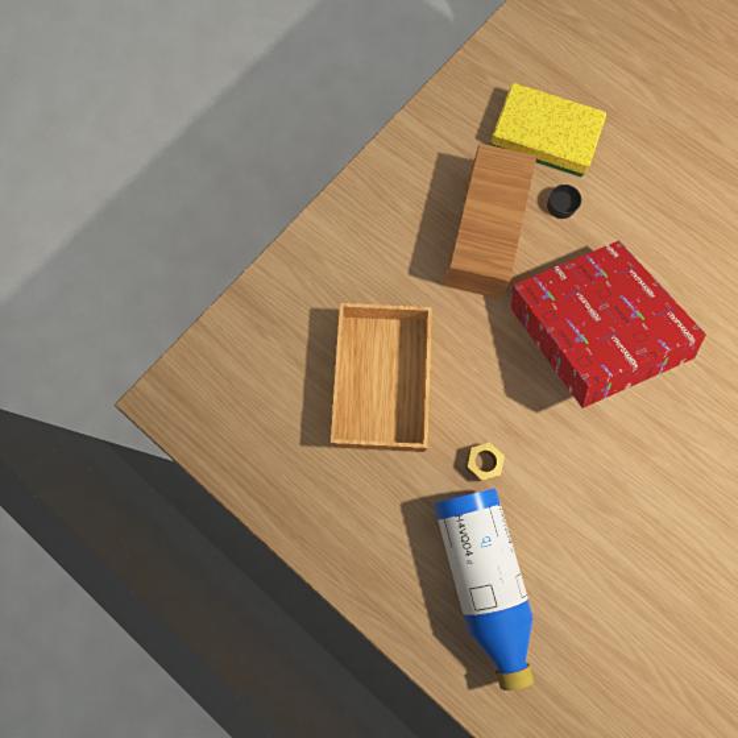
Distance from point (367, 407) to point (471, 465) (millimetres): 116
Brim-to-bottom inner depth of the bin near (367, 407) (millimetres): 34
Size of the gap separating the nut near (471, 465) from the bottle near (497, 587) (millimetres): 10
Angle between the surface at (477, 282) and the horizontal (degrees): 90
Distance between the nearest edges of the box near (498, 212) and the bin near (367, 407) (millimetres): 40
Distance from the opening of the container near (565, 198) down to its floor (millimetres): 12
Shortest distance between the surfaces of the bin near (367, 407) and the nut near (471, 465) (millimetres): 42
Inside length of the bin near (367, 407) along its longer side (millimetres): 130
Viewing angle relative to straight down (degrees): 13
